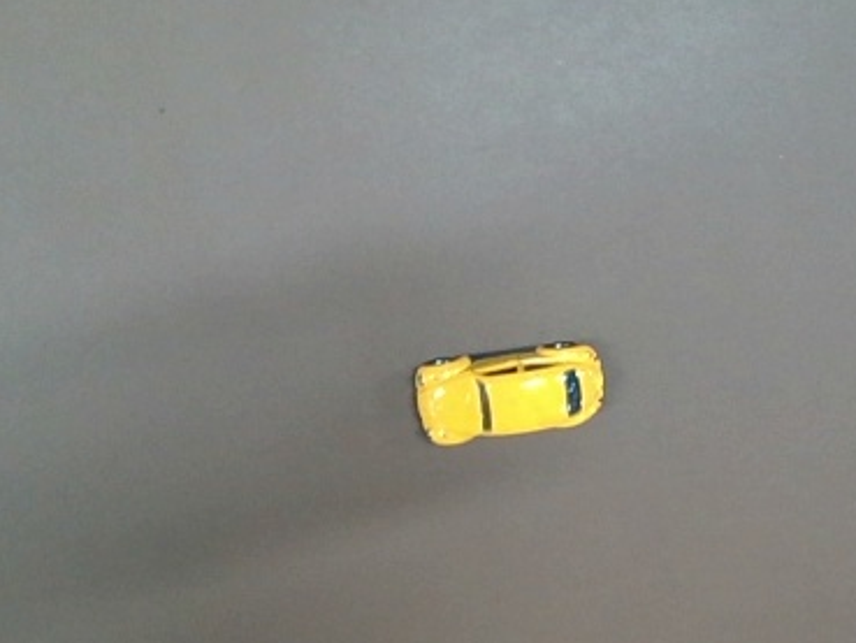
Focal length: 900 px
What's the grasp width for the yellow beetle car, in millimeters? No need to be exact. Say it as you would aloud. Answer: forty-seven millimetres
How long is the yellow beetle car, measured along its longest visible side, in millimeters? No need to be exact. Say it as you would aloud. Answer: one hundred seven millimetres
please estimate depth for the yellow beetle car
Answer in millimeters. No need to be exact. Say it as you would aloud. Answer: five hundred four millimetres
